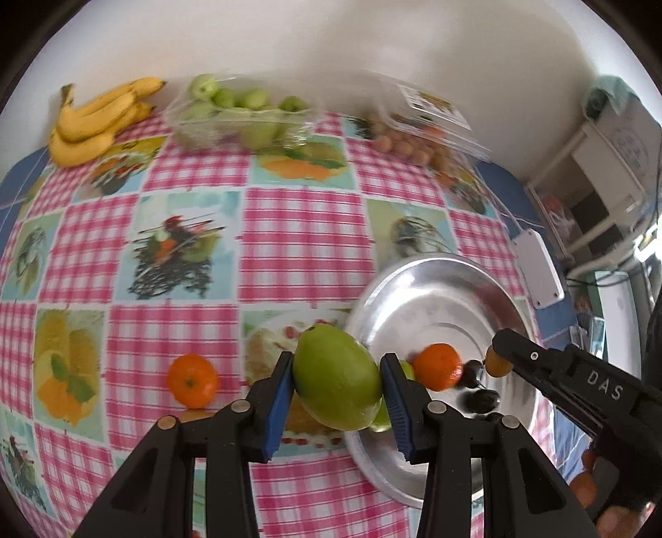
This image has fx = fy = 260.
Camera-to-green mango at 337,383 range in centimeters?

10 cm

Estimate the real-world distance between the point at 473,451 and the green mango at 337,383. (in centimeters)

6 cm

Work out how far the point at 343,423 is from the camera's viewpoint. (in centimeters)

10 cm

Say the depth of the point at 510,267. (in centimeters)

31 cm

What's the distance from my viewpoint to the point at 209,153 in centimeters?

24 cm

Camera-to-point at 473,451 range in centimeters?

6 cm

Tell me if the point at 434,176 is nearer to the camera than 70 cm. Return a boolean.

true

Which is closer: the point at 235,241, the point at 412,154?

the point at 235,241

